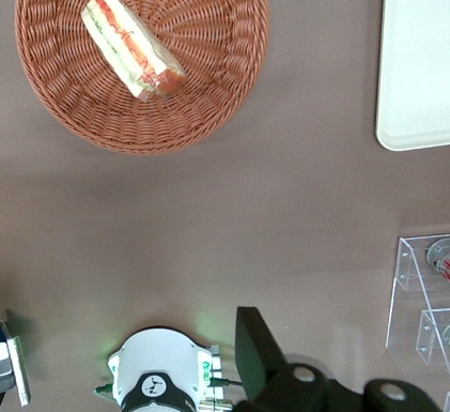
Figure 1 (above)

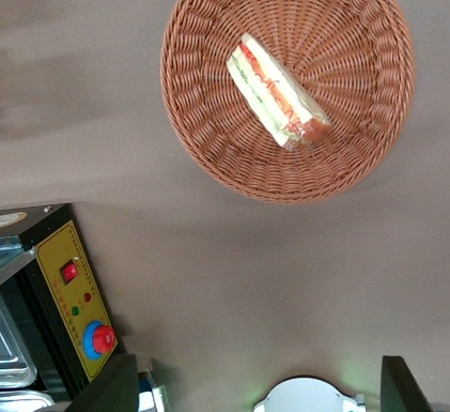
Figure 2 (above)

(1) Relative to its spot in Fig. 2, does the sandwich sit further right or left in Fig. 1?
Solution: Left
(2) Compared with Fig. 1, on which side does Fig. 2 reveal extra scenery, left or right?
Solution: Left
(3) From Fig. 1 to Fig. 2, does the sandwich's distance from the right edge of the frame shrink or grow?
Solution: Shrink
